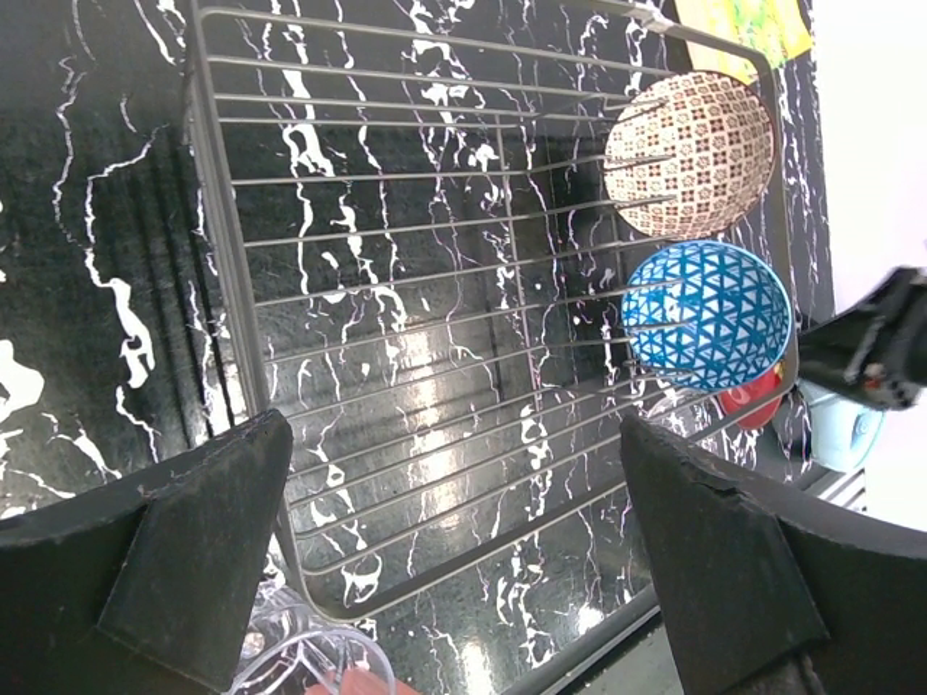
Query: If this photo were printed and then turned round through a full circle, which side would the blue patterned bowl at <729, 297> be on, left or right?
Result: Right.
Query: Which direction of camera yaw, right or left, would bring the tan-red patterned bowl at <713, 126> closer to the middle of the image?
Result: Right.
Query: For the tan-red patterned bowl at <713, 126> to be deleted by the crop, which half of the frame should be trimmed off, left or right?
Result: Right.
